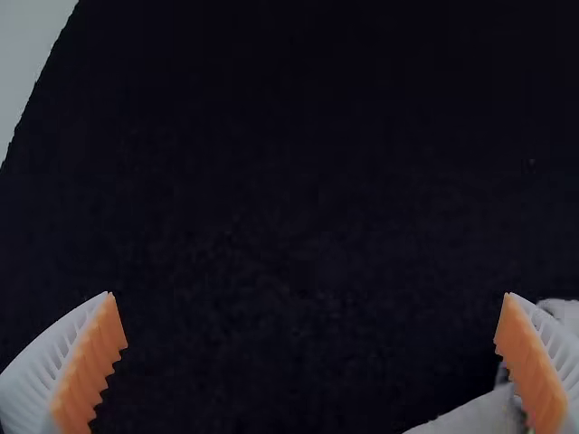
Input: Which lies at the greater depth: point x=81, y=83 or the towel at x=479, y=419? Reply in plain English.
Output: Point x=81, y=83 is the more distant one.
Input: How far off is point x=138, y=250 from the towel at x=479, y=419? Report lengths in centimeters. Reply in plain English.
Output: I'd say 17.2cm.
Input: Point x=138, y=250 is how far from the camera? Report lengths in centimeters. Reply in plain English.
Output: Looks like 22.9cm.
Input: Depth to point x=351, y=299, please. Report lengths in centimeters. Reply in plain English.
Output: Roughly 22.2cm from the viewpoint.
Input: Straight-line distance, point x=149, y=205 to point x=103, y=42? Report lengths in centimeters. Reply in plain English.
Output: Estimated: 15.1cm.
